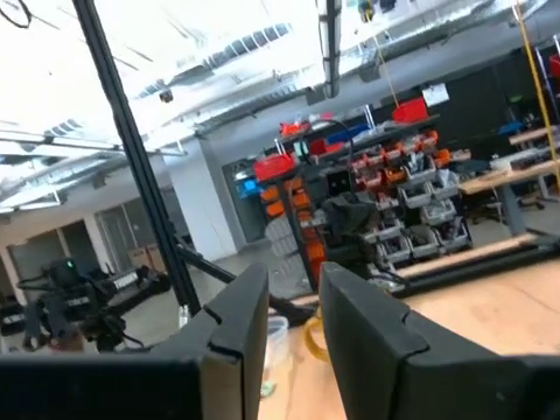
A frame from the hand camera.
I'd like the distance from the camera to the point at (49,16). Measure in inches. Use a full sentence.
The range from the camera to the point at (49,16) is 107.9 inches.
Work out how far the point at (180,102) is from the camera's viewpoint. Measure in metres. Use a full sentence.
Measured from the camera, the point at (180,102) is 4.593 metres away.
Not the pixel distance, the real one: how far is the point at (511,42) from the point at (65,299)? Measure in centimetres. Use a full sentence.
distance from the point at (511,42) to the point at (65,299) is roughly 536.7 centimetres
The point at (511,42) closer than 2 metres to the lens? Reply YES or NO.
NO
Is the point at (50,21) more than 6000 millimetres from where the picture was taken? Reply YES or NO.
NO
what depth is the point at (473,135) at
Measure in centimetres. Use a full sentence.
Along the camera's viewing axis, the point at (473,135) is 386.1 centimetres out.
